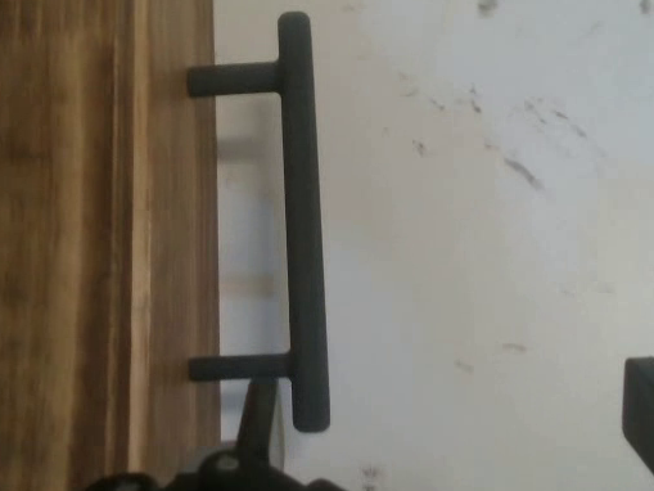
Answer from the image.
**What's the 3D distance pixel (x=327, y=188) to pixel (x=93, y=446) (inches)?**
About 7.6 inches, straight-line.

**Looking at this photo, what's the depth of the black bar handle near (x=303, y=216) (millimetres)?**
315 millimetres or so.

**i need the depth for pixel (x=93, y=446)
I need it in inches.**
Depth: 9.3 inches.

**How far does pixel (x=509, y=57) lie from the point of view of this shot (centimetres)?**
Roughly 40.1 centimetres.

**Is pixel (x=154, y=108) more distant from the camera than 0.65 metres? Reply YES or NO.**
NO

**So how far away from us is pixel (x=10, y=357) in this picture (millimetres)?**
Roughly 244 millimetres.

